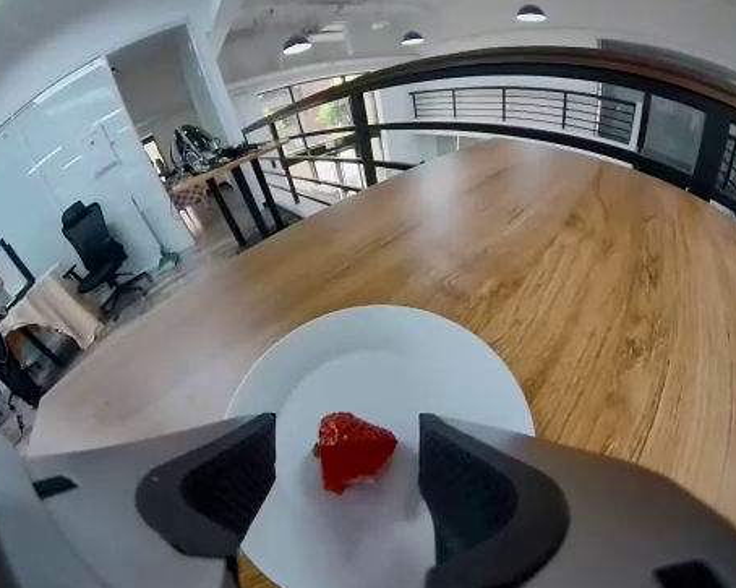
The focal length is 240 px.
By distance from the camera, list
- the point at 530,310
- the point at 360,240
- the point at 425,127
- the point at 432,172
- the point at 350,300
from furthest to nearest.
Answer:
1. the point at 425,127
2. the point at 432,172
3. the point at 360,240
4. the point at 350,300
5. the point at 530,310

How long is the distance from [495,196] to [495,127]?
646mm

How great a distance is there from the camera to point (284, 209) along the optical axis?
223.0cm

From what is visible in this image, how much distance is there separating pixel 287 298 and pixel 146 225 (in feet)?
9.235

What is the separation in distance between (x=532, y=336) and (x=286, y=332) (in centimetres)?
16.7

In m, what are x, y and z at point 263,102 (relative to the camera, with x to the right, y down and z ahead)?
(-2.011, -3.949, 4.054)

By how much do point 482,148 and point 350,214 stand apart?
1.141 ft

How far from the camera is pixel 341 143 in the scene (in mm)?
5387

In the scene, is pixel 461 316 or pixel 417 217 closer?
pixel 461 316

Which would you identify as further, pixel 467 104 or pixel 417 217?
pixel 467 104

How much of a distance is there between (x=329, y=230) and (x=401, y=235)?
0.083m

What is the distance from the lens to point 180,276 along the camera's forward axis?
5.952 ft

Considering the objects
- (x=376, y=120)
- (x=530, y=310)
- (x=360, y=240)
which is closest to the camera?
(x=530, y=310)

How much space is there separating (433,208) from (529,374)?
0.209m

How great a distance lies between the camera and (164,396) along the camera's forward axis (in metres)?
0.143

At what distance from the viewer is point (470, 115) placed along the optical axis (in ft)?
15.251

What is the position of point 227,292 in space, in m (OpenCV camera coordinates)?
(-0.141, -0.003, 0.224)

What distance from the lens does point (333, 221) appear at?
28.7 centimetres

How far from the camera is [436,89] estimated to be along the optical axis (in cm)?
458.3

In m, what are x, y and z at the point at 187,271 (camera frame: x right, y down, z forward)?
(-1.604, -0.225, 1.852)

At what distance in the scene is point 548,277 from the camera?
0.169 m

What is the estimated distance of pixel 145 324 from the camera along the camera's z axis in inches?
8.26

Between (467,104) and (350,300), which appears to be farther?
(467,104)
